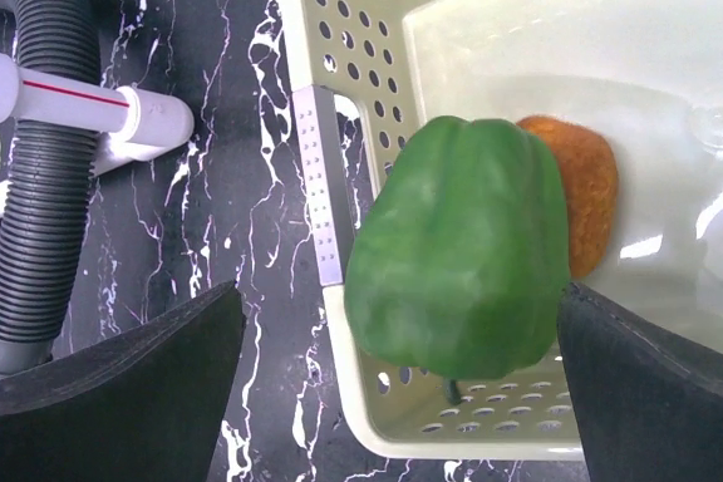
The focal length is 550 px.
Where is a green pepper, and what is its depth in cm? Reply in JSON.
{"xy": [463, 249], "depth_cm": 16.7}
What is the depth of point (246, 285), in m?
0.342
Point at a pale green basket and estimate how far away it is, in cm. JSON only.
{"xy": [652, 15], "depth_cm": 22.8}
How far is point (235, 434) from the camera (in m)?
0.346
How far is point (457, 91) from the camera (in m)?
0.271
